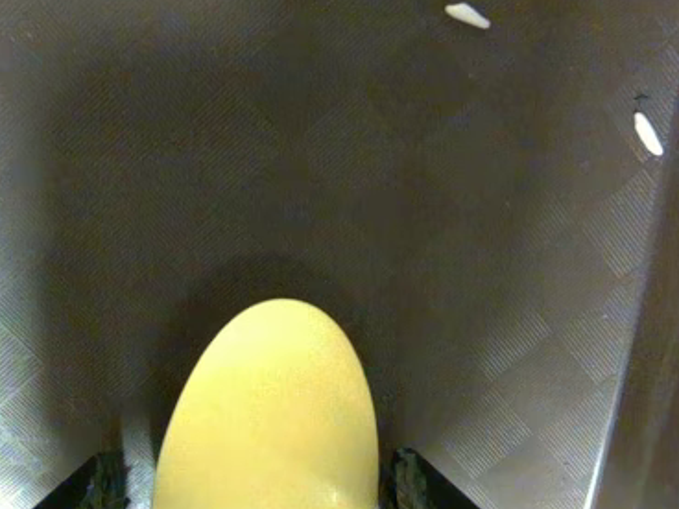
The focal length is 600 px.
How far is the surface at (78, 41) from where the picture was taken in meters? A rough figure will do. 0.08
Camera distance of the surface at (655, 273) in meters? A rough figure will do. 0.10
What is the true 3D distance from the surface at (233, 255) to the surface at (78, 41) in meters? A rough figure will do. 0.04
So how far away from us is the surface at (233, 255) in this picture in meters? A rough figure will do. 0.09
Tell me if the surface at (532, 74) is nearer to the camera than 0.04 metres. No.
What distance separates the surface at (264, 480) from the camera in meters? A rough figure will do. 0.09
